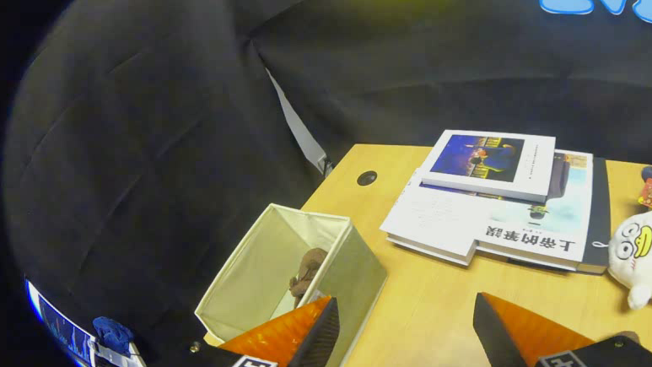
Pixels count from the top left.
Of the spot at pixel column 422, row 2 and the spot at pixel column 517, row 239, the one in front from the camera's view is the spot at pixel column 517, row 239.
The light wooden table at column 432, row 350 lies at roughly 31.7 cm from the camera.
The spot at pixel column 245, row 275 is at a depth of 47.2 cm.
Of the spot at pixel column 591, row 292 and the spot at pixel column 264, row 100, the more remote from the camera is the spot at pixel column 264, row 100.
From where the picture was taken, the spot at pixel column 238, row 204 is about 105.0 cm away.
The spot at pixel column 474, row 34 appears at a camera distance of 45.6 cm.
